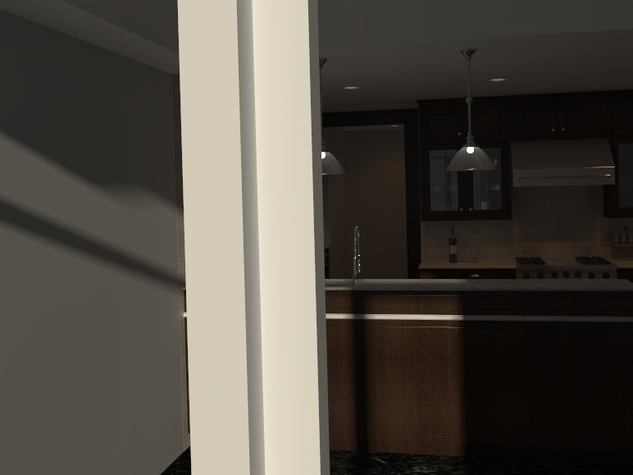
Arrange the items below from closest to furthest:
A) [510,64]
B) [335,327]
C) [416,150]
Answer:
1. [335,327]
2. [510,64]
3. [416,150]

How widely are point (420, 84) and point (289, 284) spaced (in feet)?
18.6

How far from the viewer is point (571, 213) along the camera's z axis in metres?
7.50

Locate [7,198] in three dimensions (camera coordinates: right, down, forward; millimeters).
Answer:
(-1275, -159, 2974)

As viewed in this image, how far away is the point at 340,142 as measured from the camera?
11054mm

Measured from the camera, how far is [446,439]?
460 cm

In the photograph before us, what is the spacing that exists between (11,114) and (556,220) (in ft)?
19.4

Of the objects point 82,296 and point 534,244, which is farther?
point 534,244

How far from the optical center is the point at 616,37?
14.4ft

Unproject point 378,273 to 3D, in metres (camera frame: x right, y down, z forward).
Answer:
(0.98, 0.57, 11.51)

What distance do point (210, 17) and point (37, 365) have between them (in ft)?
9.23

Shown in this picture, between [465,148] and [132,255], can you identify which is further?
[465,148]

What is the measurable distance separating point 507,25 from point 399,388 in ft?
7.63

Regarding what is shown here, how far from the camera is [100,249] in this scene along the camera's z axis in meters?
3.75

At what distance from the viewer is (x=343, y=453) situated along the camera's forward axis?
4.77 m

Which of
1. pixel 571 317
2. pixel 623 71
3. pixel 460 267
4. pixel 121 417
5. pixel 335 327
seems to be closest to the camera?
pixel 121 417

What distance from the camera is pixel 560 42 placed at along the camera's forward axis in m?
4.49

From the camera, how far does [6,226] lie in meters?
2.97

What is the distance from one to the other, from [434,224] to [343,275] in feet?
11.5

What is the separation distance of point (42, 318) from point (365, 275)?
856 cm

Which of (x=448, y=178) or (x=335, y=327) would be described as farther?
(x=448, y=178)

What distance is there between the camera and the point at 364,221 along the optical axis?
452 inches

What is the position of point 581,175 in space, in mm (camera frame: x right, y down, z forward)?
(2525, -595, 6891)
